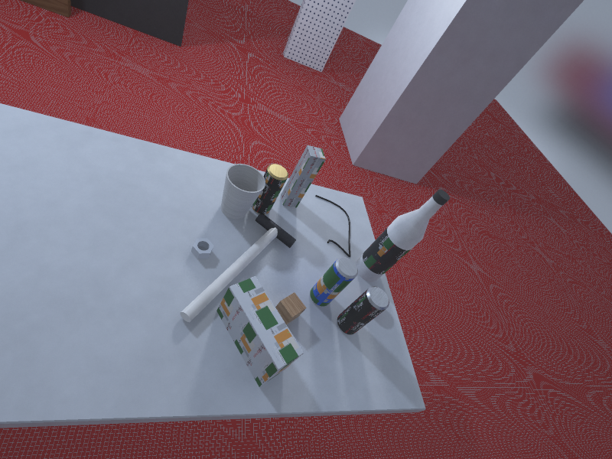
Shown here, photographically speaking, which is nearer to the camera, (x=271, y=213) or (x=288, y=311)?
(x=288, y=311)

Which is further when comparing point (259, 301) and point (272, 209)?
point (272, 209)

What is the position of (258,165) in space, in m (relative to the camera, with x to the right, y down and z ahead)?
(-0.284, -0.380, 2.001)

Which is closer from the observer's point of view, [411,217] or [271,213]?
[411,217]

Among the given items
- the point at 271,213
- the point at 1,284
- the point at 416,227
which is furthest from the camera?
the point at 271,213

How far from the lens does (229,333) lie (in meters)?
0.639

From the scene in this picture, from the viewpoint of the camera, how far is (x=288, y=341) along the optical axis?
0.575 metres

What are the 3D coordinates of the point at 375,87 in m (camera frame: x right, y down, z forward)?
(0.489, -0.991, 2.350)

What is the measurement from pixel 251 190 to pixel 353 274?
0.330 m

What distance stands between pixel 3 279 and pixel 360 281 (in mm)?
712

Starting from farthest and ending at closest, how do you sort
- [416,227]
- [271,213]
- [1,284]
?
[271,213], [416,227], [1,284]

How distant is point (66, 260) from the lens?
600 mm

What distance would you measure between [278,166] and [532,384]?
1934mm

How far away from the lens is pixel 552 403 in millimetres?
1807

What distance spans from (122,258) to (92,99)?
154.3 cm

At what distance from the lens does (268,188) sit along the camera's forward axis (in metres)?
0.802

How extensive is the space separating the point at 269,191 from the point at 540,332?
2218 millimetres

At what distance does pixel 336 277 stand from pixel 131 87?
1.900 m

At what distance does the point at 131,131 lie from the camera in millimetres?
1737

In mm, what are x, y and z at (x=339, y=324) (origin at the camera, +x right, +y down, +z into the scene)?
(74, 212, 750)

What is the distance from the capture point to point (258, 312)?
0.585 metres

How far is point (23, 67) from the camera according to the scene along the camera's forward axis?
169.8 cm

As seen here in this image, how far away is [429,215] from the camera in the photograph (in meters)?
0.729
